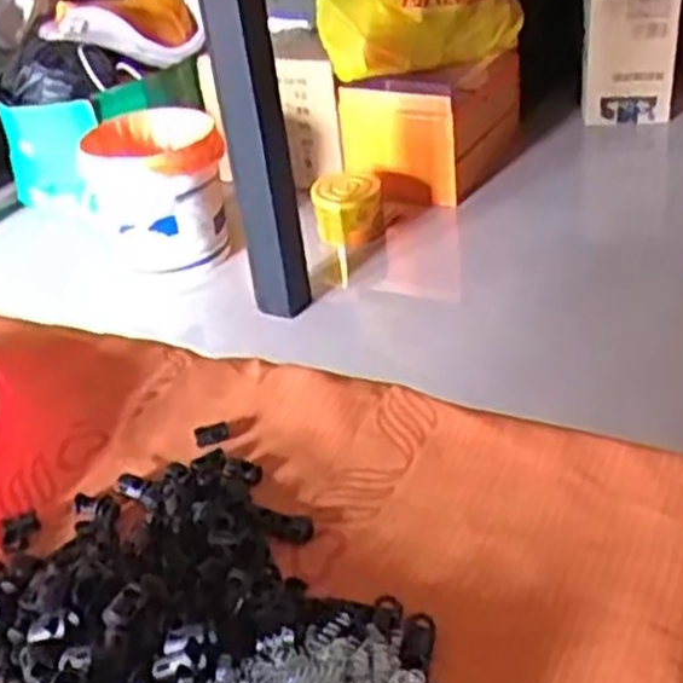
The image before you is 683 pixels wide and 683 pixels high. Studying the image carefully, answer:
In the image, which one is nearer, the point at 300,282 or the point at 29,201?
the point at 300,282

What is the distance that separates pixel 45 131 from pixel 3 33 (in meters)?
0.245

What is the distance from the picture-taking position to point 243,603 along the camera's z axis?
1.354 ft

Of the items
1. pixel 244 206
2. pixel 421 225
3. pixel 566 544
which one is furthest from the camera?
pixel 421 225

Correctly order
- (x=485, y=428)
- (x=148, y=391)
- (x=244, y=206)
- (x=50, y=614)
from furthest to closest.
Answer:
(x=244, y=206)
(x=148, y=391)
(x=485, y=428)
(x=50, y=614)

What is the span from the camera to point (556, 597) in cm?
42.7

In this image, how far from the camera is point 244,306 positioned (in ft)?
6.338

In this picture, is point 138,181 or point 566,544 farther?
point 138,181

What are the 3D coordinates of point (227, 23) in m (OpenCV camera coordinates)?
(-0.163, -0.457, 1.321)

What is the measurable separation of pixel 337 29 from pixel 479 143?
0.404 meters

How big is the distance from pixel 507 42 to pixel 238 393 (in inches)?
58.24

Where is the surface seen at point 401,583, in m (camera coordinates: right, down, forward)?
(0.029, 0.116, 0.443)

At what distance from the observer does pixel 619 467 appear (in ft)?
1.627

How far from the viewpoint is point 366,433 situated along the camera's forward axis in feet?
1.784

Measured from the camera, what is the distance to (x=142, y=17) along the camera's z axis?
2.079 meters

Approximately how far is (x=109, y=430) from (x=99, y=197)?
125.9 cm

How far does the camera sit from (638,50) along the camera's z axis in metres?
2.216

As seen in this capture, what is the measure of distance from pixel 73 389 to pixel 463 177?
61.28 inches

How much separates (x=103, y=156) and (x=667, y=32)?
4.614ft

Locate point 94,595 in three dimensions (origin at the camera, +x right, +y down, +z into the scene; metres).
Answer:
(-0.109, 0.112, 0.412)

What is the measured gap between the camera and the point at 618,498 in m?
0.478

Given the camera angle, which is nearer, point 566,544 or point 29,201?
point 566,544

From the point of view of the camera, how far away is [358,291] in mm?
1969
